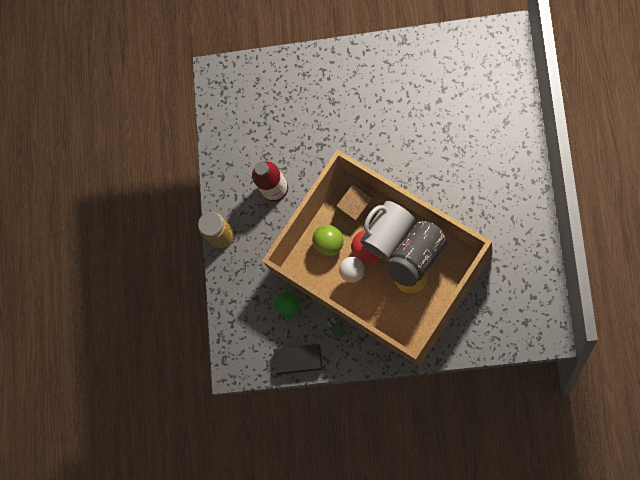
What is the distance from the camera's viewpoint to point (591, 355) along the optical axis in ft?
10.269

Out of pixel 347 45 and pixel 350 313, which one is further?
pixel 347 45

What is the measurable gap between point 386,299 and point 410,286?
0.418 ft

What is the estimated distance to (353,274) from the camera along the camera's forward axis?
2.518 meters

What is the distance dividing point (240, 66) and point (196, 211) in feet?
2.403

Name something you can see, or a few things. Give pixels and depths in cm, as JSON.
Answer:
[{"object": "box", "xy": [297, 359], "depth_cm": 255.5}, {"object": "jar", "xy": [416, 253], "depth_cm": 243.9}]

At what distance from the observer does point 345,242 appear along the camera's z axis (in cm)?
262.5

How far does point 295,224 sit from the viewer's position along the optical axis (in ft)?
8.385

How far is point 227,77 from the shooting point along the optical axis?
2771mm

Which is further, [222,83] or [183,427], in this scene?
[183,427]

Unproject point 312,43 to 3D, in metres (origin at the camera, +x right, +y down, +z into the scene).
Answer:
(-0.018, -0.470, 2.759)

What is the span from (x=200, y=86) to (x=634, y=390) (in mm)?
1405

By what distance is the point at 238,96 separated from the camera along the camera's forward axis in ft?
9.039

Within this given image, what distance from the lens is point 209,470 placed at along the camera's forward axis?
3212mm

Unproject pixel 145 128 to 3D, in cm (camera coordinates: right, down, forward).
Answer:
(-52.8, -33.8, 349.1)

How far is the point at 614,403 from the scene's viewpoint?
3091 mm

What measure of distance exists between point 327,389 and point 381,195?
0.786 meters
